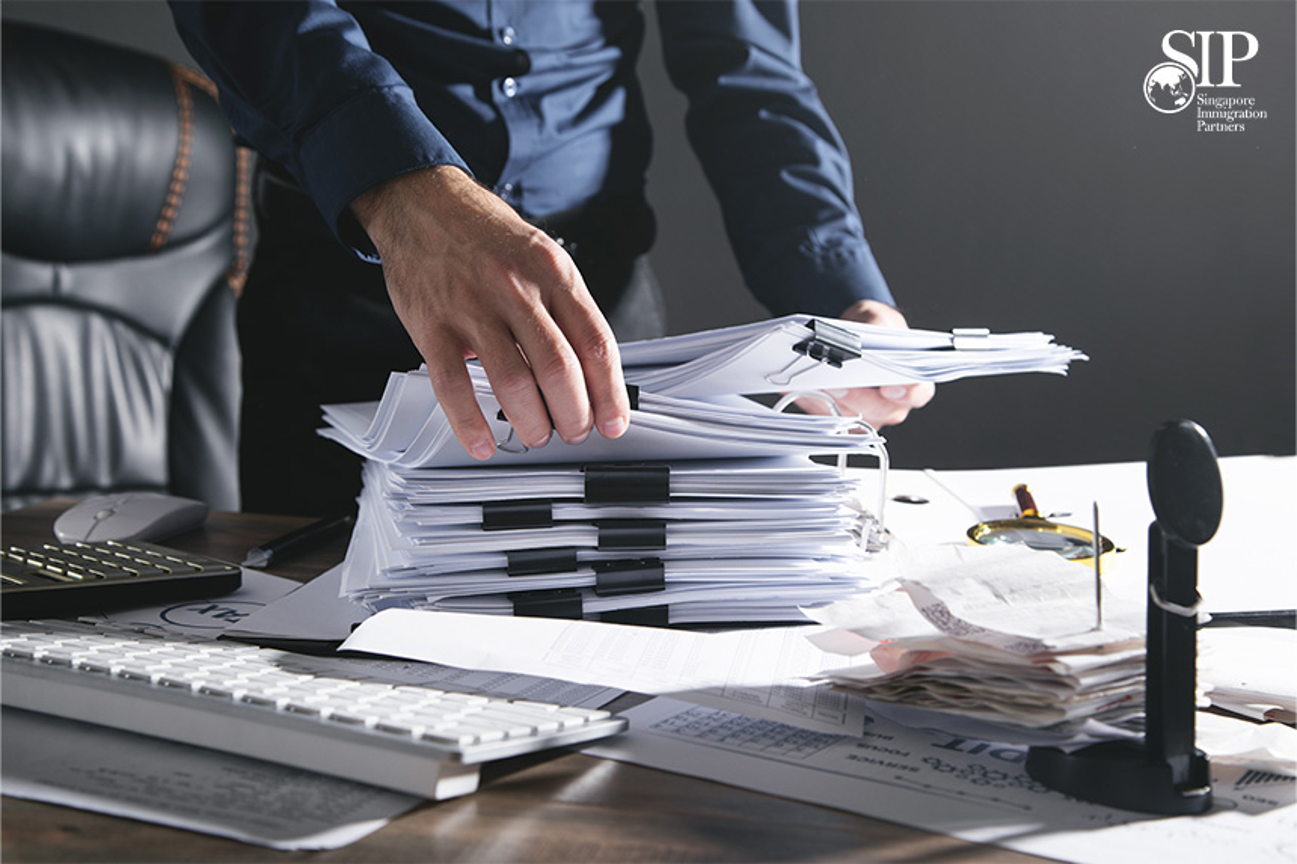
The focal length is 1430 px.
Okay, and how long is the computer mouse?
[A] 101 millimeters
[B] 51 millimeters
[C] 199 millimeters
A
